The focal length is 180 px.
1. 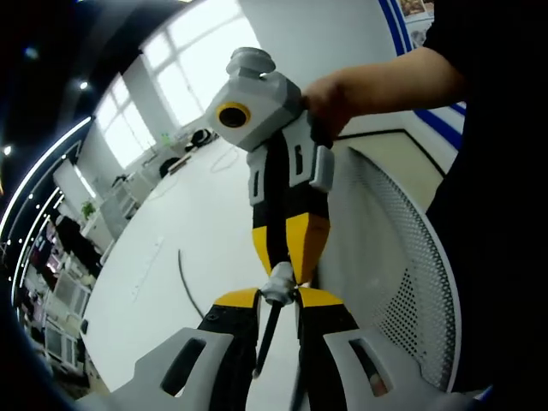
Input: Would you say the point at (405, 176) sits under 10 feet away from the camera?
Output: Yep
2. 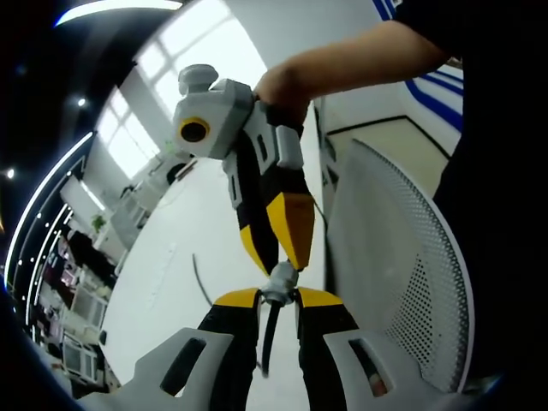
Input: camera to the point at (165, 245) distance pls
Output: 2.3 feet
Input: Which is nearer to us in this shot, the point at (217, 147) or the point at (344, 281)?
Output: The point at (217, 147)
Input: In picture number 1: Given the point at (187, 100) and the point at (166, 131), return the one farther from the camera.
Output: The point at (166, 131)
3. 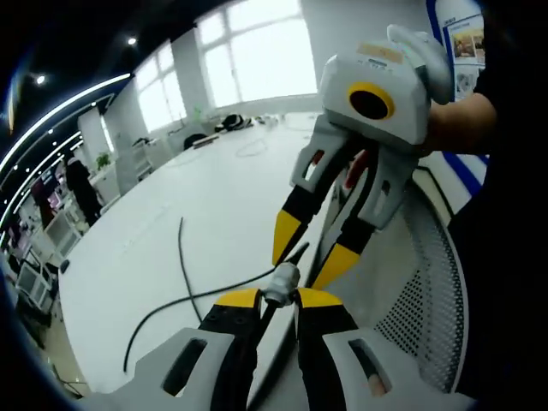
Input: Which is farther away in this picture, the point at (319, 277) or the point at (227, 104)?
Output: The point at (227, 104)
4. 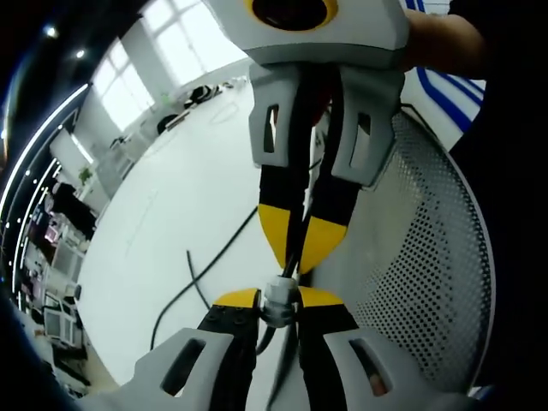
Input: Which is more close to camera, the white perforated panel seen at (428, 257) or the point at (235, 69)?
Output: The white perforated panel seen at (428, 257)
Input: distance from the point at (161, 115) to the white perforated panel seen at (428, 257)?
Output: 6.3 feet
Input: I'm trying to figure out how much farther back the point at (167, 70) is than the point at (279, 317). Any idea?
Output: 5.3 feet
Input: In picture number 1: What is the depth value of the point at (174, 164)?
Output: 4.3 feet
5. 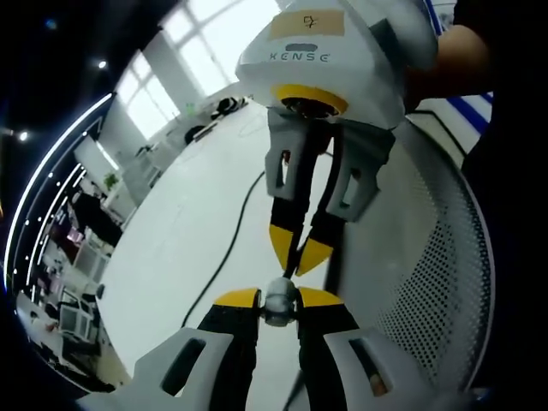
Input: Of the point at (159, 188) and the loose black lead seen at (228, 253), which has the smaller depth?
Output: The loose black lead seen at (228, 253)
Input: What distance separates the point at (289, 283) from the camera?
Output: 0.4 feet
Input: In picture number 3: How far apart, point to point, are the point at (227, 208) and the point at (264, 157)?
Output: 1.2 feet
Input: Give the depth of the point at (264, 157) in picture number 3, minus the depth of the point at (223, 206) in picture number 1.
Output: 0.7 feet
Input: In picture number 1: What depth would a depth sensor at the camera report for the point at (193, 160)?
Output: 4.0 feet
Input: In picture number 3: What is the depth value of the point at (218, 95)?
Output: 7.5 feet
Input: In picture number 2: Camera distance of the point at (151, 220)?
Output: 3.2 feet
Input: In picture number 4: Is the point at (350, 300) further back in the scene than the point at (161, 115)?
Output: Nope
